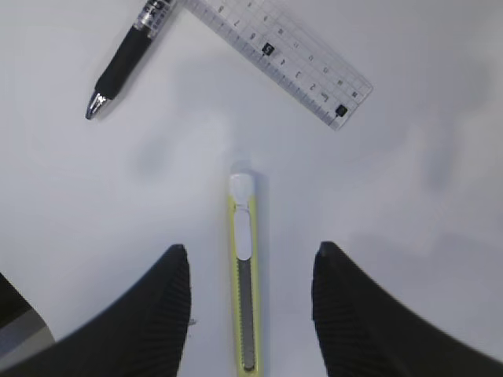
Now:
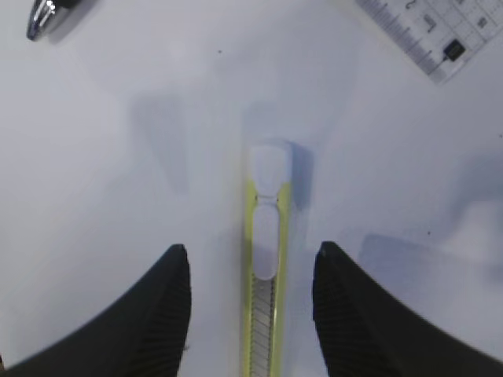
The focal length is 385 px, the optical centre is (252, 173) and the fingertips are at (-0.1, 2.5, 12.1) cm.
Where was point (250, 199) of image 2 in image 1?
[231, 208]
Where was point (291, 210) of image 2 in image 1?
[257, 214]
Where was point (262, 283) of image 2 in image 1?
[243, 263]
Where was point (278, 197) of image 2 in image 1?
[248, 205]
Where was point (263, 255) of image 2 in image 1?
[242, 243]
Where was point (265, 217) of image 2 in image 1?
[241, 219]
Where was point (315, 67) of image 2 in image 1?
[263, 123]
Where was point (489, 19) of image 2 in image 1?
[358, 92]
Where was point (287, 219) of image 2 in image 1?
[255, 220]
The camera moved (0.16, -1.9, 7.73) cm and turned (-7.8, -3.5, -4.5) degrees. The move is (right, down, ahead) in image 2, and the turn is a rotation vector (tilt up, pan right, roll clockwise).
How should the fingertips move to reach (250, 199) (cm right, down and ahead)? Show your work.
Match in image 1: (231, 208)
Lens distortion: small
Without the rotation = (231, 208) rotated by (7.8, 3.5, 4.5) degrees = (254, 155)
Disparity in y = 155 - 199 = -44 px
Pixels from centre = 155 - 173 = -18 px
Depth = (focal length * move down - pixels from centre * move ahead) / disparity = (385 * (-1.9) - (-18) * 7.73) / (-44) = (-731.5 - (-139.14)) / (-44) = -592.36 / (-44) = 13.5 cm
Right of the camera = (x - centre x) * depth / focal length = (250 - 252) * 13.5 / 385 = -0.1 cm
Down from the camera = (y - centre y) * depth / focal length = (199 - 173) * 13.5 / 385 = 0.9 cm
From the fingertips = (right, down, depth) - fingertips = (-0.1, 0.9, 13.5) - (-0.1, 2.5, 12.1) = (0.0, -1.6, 1.4) cm
Is that point where the fingertips would close? no
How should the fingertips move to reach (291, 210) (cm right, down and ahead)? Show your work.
Match in image 1: (257, 214)
Lens distortion: small
Without the rotation = (257, 214) rotated by (7.8, 3.5, 4.5) degrees = (279, 163)
Disparity in y = 163 - 210 = -47 px
Pixels from centre = 163 - 173 = -10 px
Depth = (focal length * move down - pixels from centre * move ahead) / disparity = (385 * (-1.9) - (-10) * 7.73) / (-47) = (-731.5 - (-77.3)) / (-47) = -654.2 / (-47) = 13.9 cm
Right of the camera = (x - centre x) * depth / focal length = (291 - 252) * 13.9 / 385 = 1.4 cm
Down from the camera = (y - centre y) * depth / focal length = (210 - 173) * 13.9 / 385 = 1.3 cm
From the fingertips = (right, down, depth) - fingertips = (1.4, 1.3, 13.9) - (-0.1, 2.5, 12.1) = (1.5, -1.2, 1.8) cm
Is that point where the fingertips would close? no
